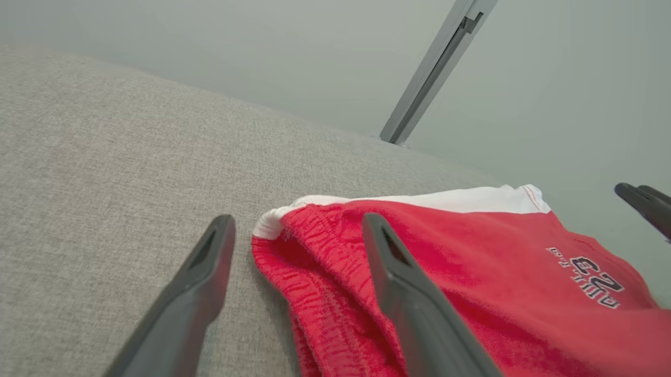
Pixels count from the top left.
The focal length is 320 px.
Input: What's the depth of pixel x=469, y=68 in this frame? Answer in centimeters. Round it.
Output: 62 centimeters
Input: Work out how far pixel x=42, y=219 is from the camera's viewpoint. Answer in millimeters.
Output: 133 millimeters
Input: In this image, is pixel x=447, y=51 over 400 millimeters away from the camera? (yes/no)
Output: yes
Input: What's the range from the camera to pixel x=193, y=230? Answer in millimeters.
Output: 163 millimeters
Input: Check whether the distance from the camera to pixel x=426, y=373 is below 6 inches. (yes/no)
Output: yes
